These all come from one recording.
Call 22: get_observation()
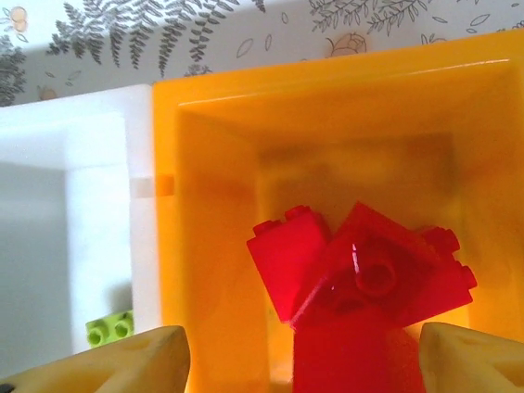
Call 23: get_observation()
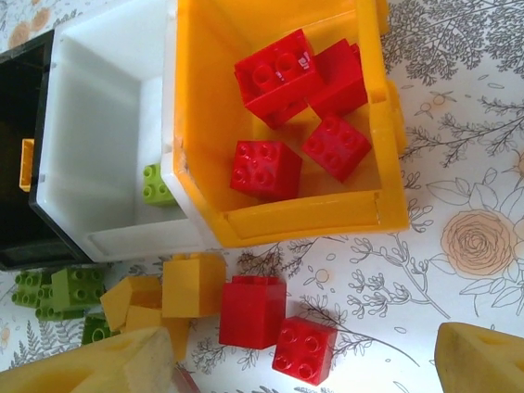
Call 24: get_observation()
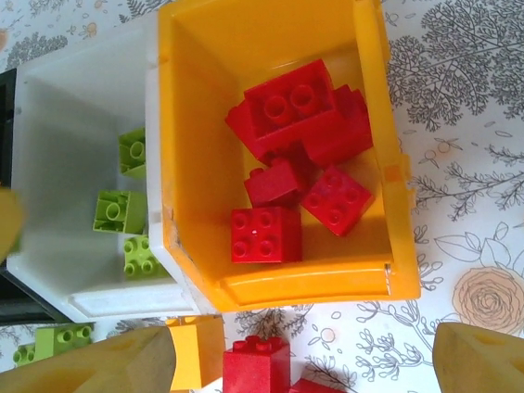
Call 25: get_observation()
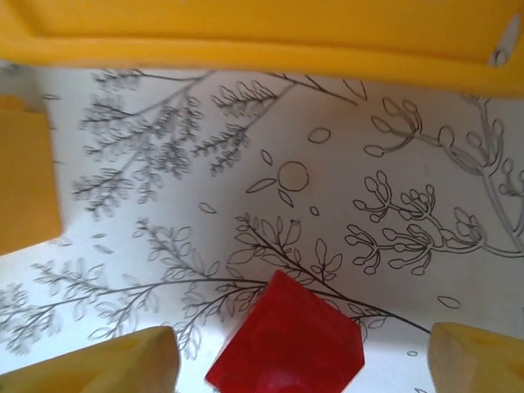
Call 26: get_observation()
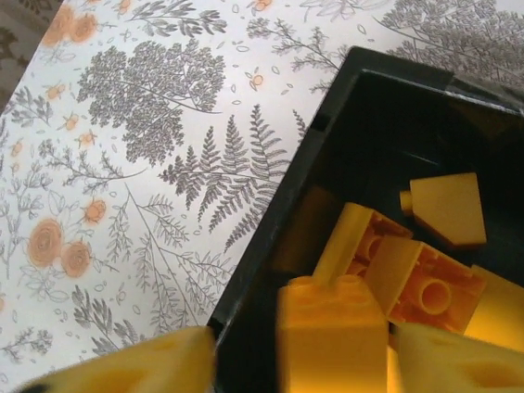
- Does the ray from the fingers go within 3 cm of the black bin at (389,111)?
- no
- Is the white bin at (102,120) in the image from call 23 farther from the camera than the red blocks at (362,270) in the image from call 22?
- yes
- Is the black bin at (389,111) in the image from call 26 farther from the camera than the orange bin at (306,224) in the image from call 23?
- no
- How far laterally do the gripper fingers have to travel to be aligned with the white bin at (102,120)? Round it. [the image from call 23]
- 16 cm to the left
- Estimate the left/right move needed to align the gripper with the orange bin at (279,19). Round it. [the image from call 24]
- 1 cm to the left
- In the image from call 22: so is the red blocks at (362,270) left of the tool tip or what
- no
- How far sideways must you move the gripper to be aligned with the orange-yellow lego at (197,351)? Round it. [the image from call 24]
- 6 cm to the left
